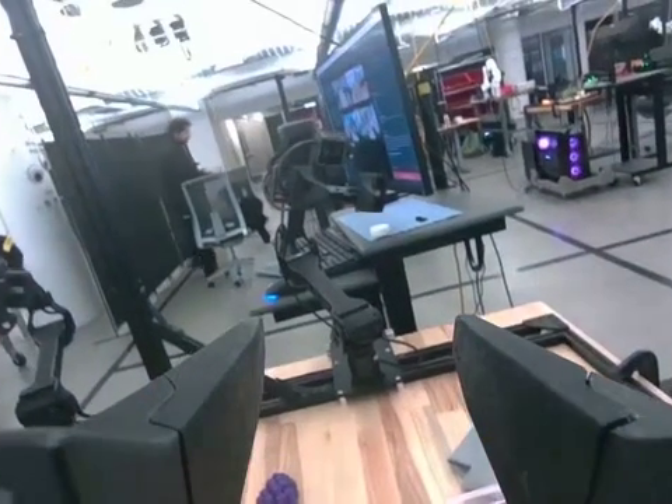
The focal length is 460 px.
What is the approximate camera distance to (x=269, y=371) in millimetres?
996

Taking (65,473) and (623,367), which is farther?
(623,367)

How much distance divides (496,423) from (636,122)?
5600 mm

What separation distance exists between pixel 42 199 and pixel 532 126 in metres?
5.019

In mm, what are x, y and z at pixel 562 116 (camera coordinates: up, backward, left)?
(1454, -4983, -2426)

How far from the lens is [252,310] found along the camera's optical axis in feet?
3.979

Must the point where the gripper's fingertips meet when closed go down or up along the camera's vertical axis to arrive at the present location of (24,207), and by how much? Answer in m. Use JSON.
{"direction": "up", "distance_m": 0.383}

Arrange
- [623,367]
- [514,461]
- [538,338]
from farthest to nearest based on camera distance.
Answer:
[538,338]
[623,367]
[514,461]

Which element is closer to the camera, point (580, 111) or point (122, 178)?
point (122, 178)

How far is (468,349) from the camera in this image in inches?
3.83

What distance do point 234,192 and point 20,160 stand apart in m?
1.805

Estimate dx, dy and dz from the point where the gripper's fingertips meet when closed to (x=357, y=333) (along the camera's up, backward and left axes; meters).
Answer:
(-0.127, -0.706, -0.032)

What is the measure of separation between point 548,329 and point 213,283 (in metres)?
4.218

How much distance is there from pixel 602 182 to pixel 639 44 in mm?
1282

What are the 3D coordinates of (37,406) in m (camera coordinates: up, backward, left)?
(-0.282, -0.798, 0.545)

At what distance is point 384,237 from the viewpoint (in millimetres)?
1272

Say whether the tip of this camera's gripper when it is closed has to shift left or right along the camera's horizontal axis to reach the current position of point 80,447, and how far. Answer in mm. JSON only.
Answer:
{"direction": "left", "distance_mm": 28}

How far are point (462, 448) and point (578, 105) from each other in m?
5.078

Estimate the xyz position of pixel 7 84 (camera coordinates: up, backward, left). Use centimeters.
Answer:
(134.8, -353.1, 264.6)

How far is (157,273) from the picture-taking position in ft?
13.508

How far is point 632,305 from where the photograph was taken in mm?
2560

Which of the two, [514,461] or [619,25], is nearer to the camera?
[514,461]

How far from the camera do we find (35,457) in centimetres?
3.4

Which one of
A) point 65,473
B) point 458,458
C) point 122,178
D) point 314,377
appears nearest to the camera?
point 65,473

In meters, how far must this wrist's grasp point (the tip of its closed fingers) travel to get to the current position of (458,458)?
0.587

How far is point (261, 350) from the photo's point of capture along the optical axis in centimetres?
9.9

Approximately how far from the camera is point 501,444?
0.085m
